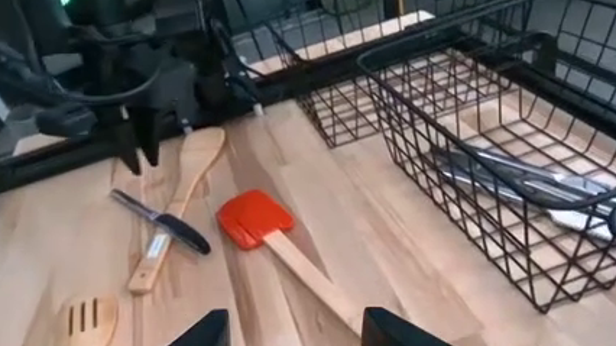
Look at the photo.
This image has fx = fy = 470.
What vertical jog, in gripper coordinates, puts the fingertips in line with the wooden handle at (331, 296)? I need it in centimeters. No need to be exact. It's 13 cm down.
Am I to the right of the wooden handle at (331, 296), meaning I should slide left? No.
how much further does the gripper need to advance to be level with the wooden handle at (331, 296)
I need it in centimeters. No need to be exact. The wooden handle at (331, 296): 26 cm.
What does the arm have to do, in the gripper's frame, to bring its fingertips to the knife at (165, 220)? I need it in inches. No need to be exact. You'd move 5 in to the left, 4 in down and 16 in forward.
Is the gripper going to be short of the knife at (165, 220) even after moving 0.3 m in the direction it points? Yes.
